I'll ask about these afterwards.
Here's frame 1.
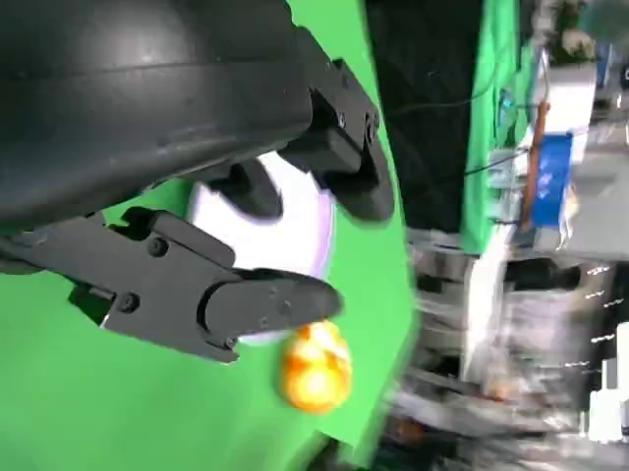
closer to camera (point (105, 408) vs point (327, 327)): point (105, 408)
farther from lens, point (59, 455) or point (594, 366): point (594, 366)
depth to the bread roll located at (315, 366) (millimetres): 424
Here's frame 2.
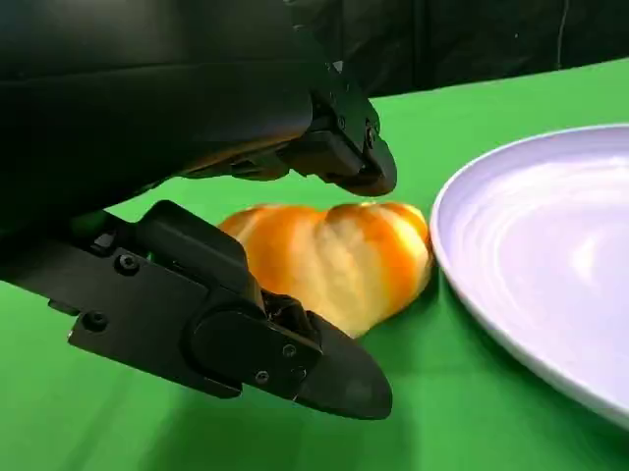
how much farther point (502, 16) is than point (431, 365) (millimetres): 512
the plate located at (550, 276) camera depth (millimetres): 164
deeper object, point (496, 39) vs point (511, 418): point (496, 39)
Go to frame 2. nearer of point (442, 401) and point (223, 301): point (223, 301)
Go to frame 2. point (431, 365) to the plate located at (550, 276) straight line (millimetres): 69
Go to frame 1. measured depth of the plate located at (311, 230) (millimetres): 417
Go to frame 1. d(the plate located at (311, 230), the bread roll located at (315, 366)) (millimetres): 150
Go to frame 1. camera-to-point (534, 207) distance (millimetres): 1062
